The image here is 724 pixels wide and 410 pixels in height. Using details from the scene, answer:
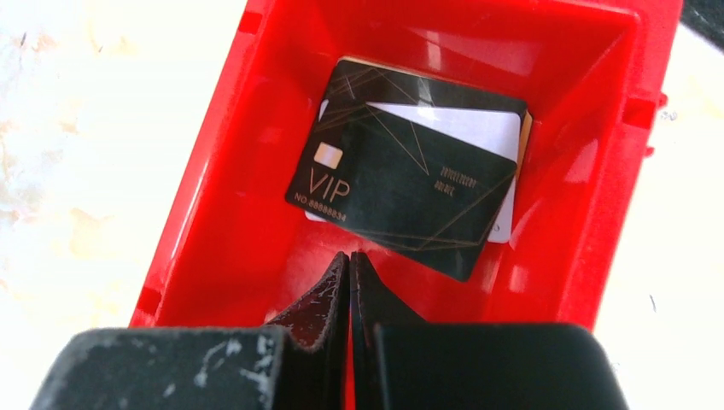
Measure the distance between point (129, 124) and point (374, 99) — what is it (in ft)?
0.47

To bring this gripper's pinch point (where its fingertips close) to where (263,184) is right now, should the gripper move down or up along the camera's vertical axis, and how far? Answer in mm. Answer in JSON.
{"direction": "up", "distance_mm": 29}

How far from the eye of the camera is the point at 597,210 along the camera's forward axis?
0.09 m

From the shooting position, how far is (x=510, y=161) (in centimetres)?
15.0

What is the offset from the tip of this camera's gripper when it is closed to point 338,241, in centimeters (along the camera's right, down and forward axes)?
(-0.7, -0.4, 2.8)

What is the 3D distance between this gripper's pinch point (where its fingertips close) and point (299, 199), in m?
0.04

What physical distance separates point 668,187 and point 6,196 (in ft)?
1.14

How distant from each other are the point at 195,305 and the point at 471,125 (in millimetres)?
125

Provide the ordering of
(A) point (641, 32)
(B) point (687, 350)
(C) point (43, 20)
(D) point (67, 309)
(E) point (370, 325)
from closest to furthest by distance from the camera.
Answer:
(E) point (370, 325) → (A) point (641, 32) → (B) point (687, 350) → (D) point (67, 309) → (C) point (43, 20)

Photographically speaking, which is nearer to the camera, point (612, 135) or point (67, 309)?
point (612, 135)

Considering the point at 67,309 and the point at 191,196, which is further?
the point at 67,309

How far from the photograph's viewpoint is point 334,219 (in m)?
0.16

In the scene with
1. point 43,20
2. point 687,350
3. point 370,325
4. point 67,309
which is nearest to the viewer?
point 370,325

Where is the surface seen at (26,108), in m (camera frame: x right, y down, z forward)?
(-0.201, -0.059, 0.219)

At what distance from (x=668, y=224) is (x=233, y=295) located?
18.6cm

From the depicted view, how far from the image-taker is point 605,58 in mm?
110

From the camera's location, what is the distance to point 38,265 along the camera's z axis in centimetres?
20.5

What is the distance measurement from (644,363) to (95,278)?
10.60 inches

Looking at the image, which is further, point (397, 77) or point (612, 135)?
point (397, 77)

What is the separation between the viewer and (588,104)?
114mm

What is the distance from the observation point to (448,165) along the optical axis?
0.502ft

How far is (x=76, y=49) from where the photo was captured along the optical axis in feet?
0.72

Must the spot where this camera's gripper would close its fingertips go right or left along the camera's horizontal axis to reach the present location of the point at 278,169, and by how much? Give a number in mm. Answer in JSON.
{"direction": "left", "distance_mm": 30}

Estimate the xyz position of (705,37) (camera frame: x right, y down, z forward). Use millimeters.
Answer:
(154, -76, 164)

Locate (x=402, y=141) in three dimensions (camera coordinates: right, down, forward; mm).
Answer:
(17, -28, 157)

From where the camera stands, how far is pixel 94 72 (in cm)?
21.4
